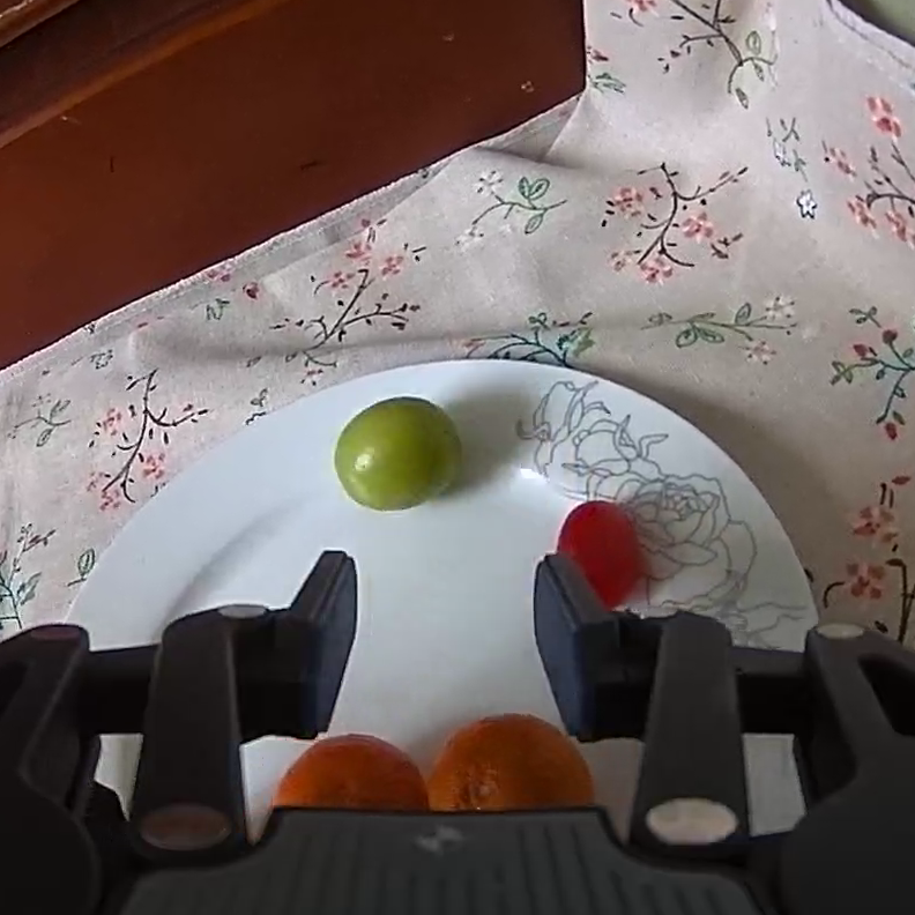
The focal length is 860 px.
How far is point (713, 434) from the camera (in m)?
0.216
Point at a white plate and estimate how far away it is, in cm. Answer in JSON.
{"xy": [445, 651], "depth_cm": 20.3}
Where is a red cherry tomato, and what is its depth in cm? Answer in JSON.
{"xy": [599, 535], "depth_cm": 19.2}
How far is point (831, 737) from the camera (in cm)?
7.0
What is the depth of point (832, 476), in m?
0.200
